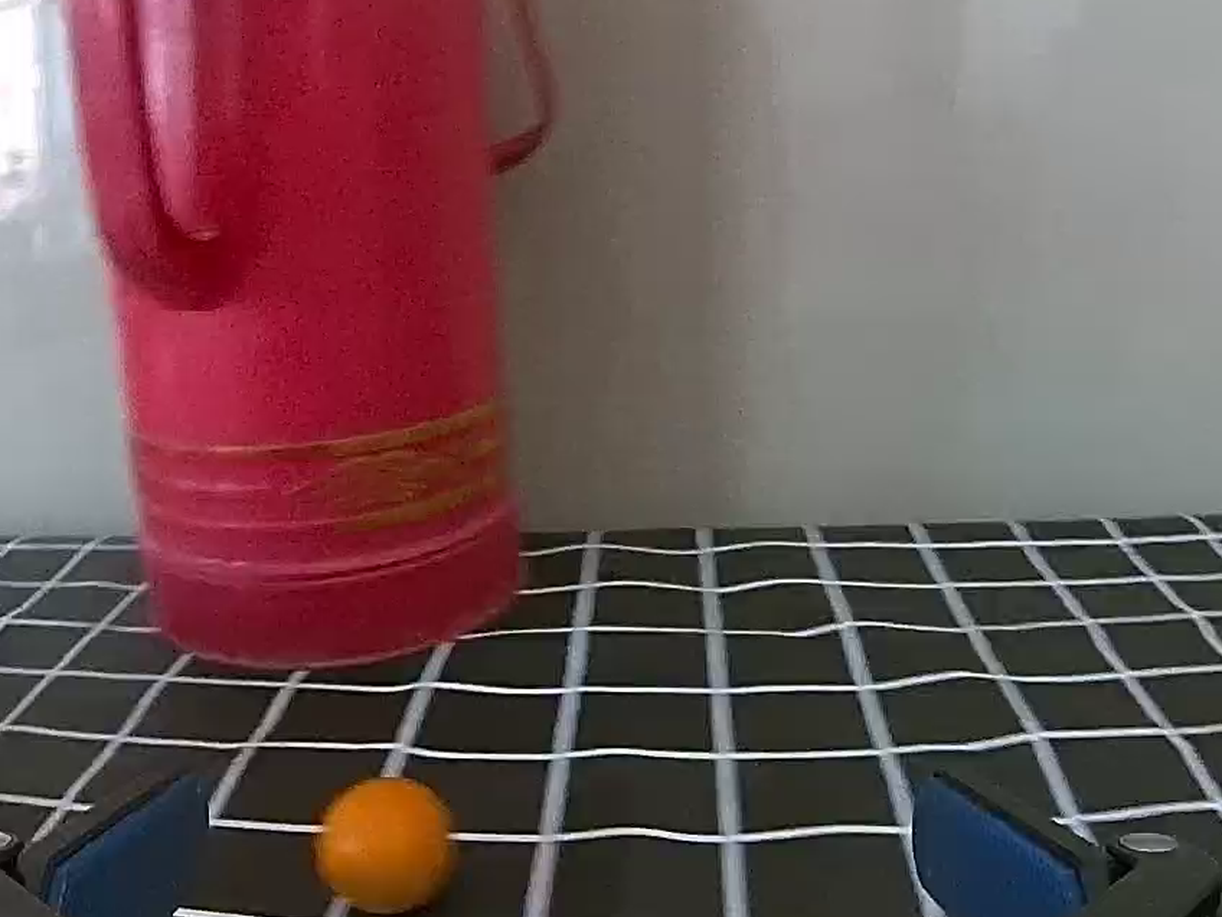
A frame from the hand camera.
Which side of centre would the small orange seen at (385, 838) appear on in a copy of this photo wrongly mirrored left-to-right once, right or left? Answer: right
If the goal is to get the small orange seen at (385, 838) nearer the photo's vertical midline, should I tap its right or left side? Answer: left
